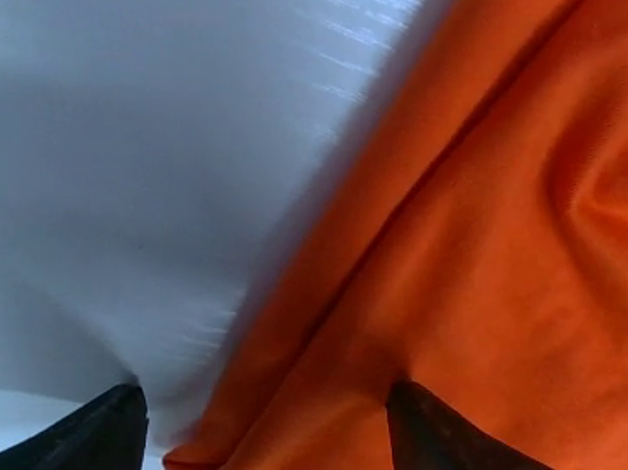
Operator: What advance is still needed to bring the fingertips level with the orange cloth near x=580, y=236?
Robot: About 5 millimeters
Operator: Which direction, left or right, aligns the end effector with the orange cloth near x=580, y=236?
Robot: Right
